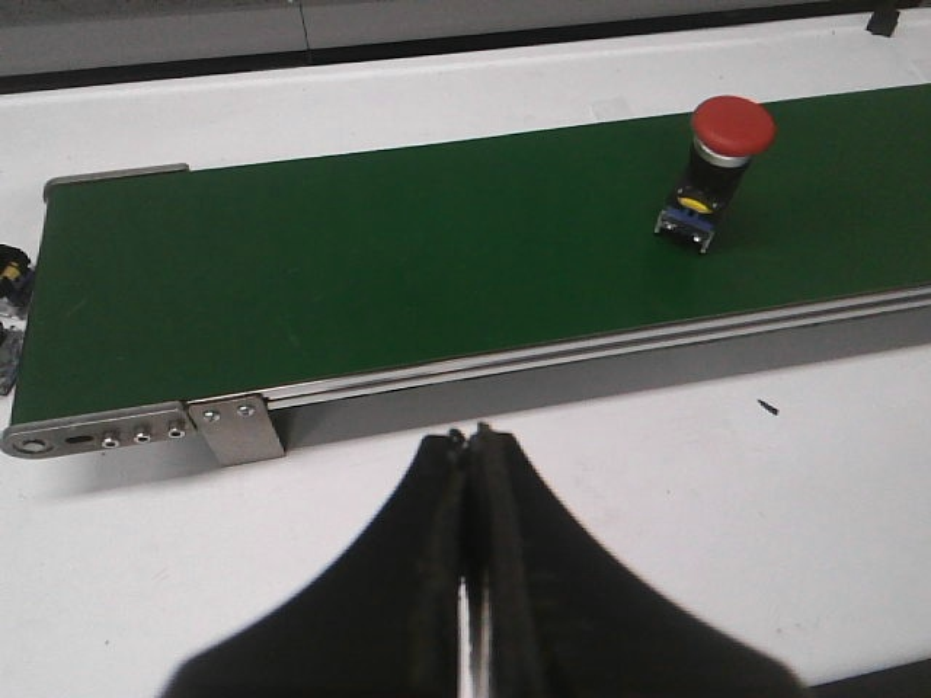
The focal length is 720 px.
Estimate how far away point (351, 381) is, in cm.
34.4
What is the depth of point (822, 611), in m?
0.359
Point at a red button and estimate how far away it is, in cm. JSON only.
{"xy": [735, 127], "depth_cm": 34.5}
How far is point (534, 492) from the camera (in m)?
0.090
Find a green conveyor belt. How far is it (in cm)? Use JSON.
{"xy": [237, 279], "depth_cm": 37.1}
